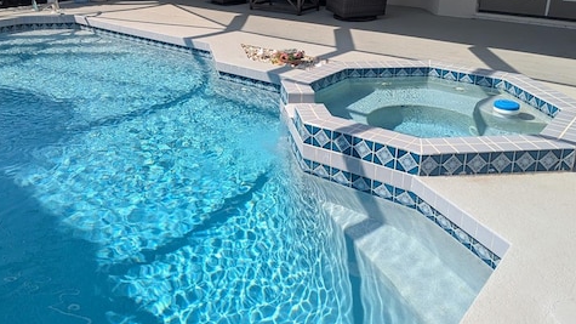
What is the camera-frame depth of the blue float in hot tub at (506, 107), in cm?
508.2
